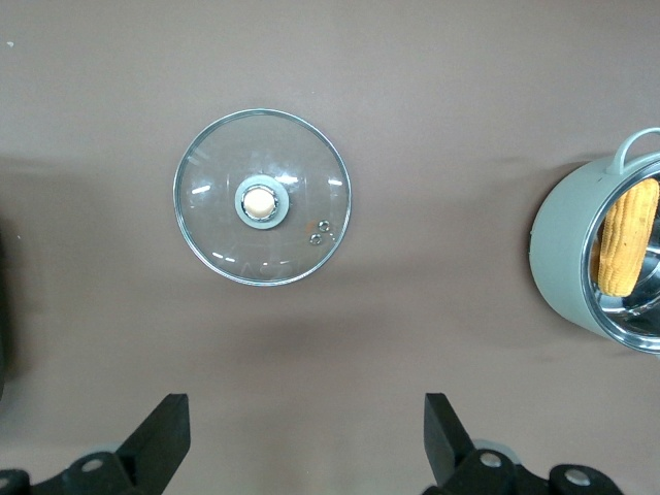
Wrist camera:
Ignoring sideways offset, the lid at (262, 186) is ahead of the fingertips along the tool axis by 0.350 meters.
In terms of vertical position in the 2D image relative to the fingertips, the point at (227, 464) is further down.
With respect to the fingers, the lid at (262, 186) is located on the left.
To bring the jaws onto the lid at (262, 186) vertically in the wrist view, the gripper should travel 0.115 meters up.
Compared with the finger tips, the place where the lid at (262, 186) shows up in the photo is higher.
